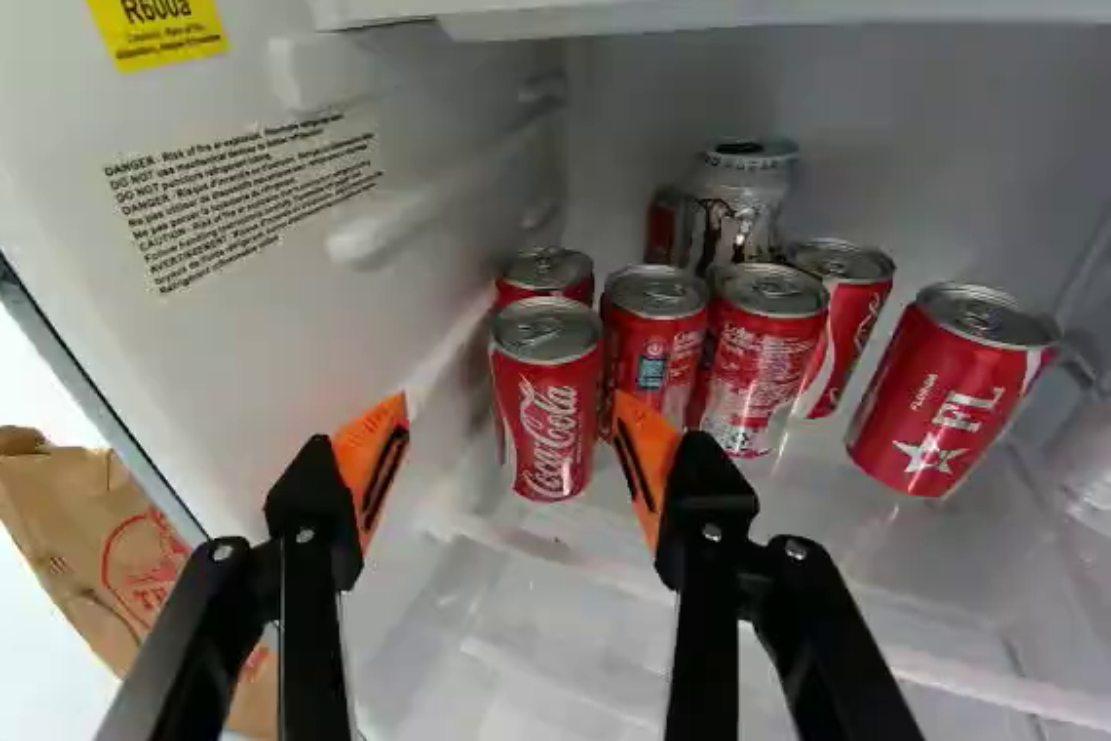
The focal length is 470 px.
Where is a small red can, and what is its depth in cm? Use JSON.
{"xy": [858, 273], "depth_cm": 24.9}
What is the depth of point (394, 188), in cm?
19.0
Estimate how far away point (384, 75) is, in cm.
17.2
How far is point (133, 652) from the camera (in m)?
0.517
